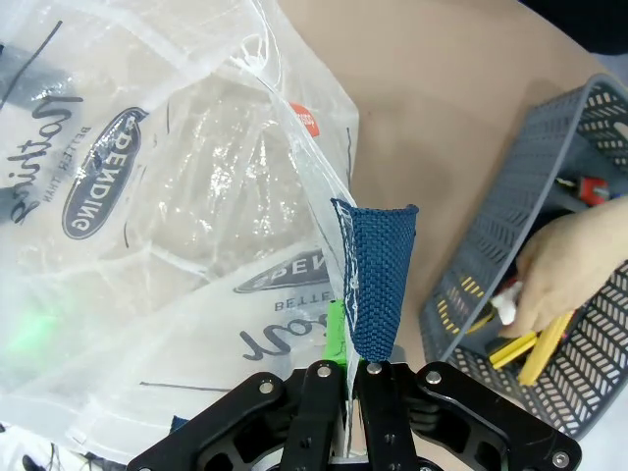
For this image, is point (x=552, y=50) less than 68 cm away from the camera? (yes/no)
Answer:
yes
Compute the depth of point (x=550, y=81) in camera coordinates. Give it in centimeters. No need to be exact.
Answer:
30
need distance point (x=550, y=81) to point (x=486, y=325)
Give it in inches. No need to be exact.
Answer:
11
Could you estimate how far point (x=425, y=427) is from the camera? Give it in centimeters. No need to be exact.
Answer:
10
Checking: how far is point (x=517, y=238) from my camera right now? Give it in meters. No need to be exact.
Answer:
0.22
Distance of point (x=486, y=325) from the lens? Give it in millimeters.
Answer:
362
